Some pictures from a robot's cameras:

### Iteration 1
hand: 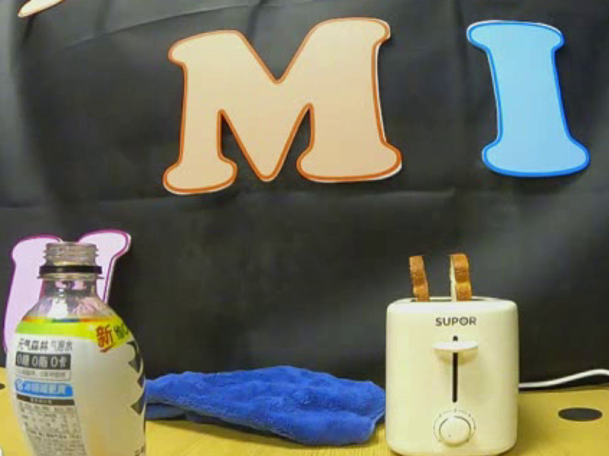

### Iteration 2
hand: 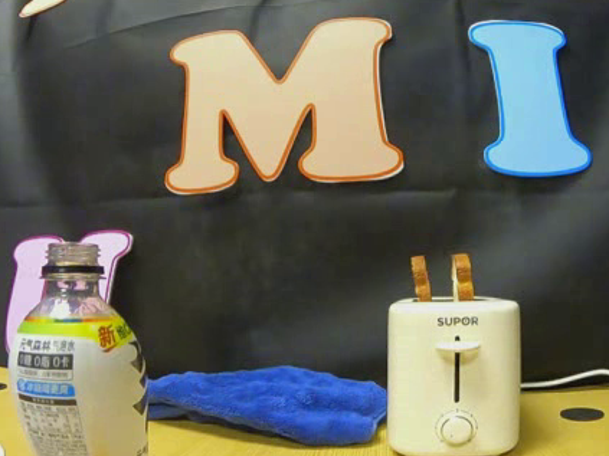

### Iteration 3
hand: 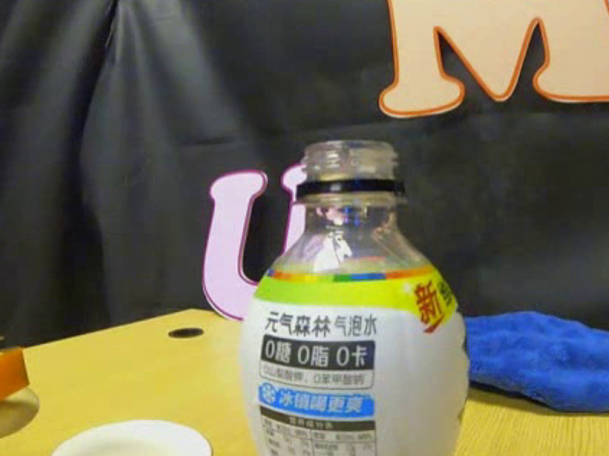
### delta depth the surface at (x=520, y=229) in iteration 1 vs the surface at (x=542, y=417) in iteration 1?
16.5cm.


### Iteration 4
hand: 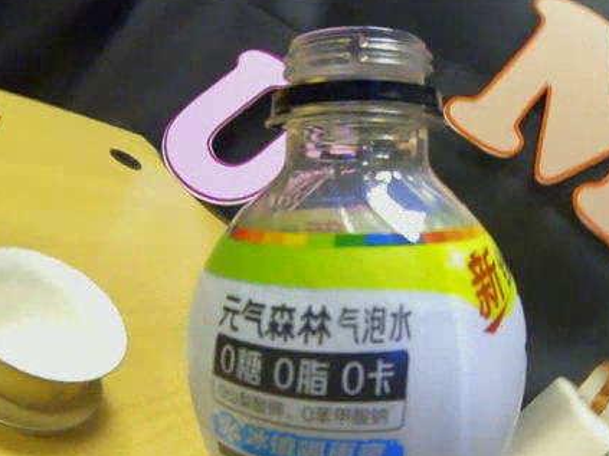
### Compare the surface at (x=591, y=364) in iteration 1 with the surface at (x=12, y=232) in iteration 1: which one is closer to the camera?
The surface at (x=591, y=364) in iteration 1.

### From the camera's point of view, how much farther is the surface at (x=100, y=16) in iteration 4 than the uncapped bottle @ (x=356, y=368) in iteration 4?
79.7cm.


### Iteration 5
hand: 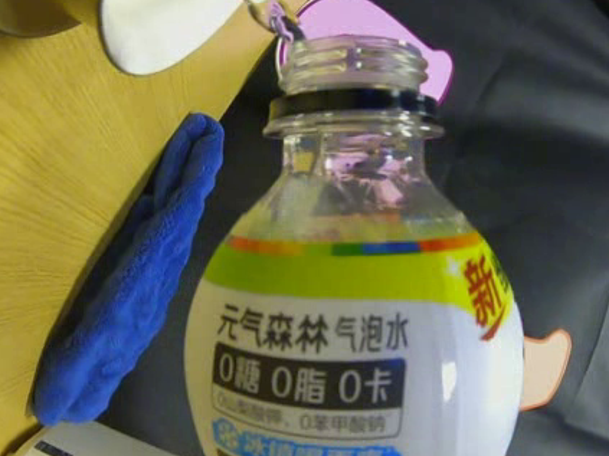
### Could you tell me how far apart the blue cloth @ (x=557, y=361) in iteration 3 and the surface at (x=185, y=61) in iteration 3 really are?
99.0cm.

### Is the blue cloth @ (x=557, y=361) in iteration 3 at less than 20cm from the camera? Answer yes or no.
No.


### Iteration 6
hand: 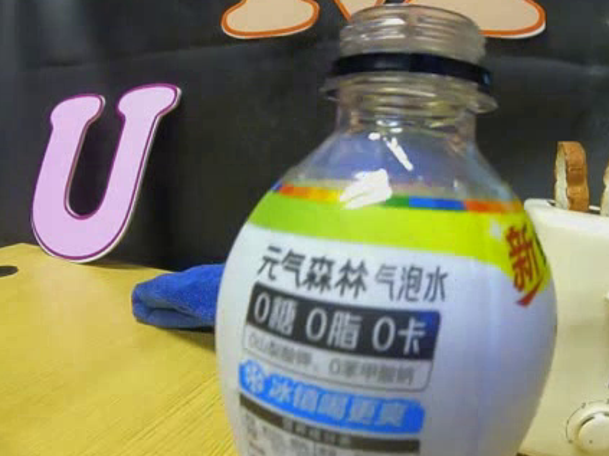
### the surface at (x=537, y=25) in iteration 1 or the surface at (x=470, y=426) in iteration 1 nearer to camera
The surface at (x=470, y=426) in iteration 1.

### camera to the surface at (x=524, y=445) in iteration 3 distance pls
31.3cm.

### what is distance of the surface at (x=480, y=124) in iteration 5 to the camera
79.7cm.

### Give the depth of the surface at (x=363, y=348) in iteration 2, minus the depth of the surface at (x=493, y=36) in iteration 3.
14.2cm.

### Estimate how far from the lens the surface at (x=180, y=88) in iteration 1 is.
79.9cm.

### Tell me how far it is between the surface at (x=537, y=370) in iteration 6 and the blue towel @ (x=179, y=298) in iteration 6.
41.6cm.

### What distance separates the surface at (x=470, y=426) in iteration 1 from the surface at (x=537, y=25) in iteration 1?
75.8cm.

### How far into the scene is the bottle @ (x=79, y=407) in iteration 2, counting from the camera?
17.4cm.

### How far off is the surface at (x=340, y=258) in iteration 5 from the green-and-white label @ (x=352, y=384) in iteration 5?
2.1cm.

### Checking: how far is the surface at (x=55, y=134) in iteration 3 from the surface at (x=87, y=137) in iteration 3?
8.8cm.

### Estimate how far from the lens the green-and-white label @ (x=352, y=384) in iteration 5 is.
6.0cm.

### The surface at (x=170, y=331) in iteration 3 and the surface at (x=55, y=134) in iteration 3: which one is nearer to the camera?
The surface at (x=170, y=331) in iteration 3.

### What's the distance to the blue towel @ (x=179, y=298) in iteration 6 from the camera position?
44.7cm.

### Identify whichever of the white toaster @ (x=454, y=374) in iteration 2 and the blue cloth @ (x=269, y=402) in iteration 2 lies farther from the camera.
The blue cloth.

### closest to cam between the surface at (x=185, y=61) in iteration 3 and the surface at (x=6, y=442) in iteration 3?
The surface at (x=6, y=442) in iteration 3.

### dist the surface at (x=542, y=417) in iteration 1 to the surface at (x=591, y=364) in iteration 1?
18.9cm.

